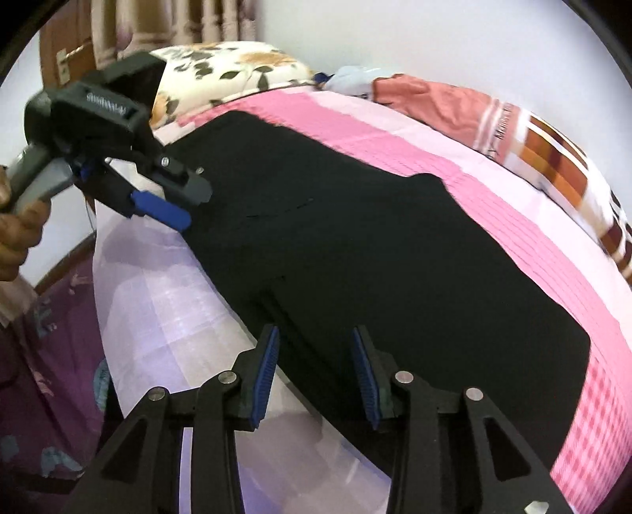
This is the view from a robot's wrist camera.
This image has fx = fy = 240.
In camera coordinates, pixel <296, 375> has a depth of 132 millimeters.
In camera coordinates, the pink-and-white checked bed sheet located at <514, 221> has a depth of 247 millimeters.
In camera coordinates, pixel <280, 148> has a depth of 245 millimeters.
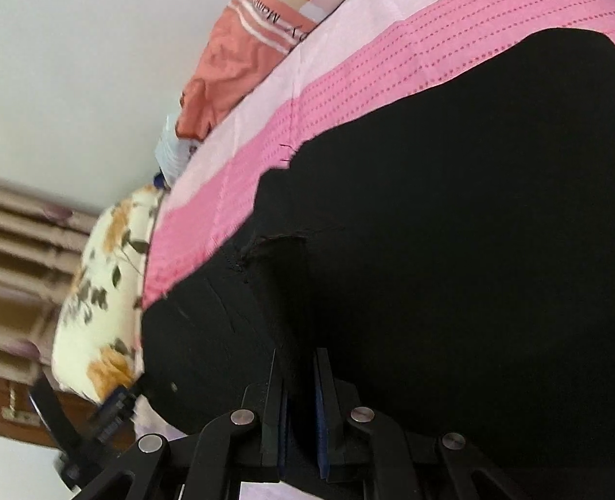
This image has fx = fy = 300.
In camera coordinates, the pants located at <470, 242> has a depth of 113 millimeters.
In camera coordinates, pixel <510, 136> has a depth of 111 millimeters.
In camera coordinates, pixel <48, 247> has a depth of 828 millimeters.
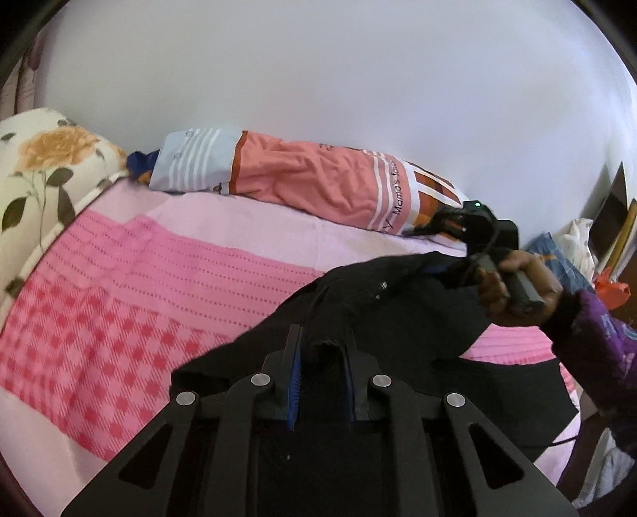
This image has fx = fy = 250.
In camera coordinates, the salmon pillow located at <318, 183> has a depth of 406 millimeters.
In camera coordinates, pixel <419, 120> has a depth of 483 millimeters.
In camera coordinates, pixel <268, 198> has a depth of 388 millimeters.
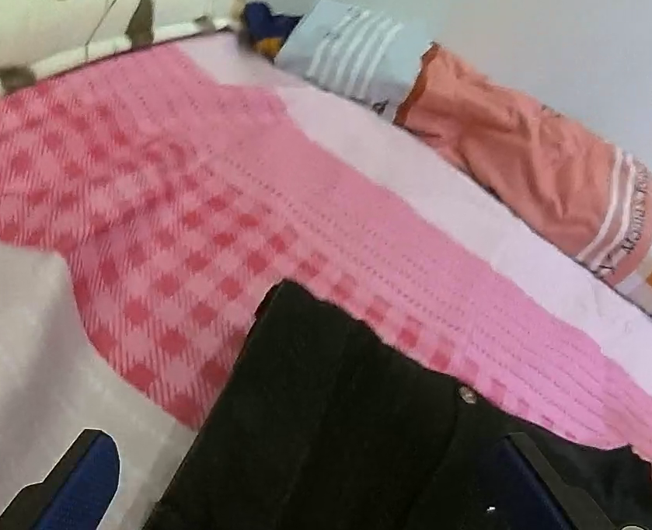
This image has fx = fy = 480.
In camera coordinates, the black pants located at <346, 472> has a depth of 173 millimeters.
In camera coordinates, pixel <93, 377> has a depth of 197 millimeters.
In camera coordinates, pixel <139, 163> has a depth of 278 millimeters.
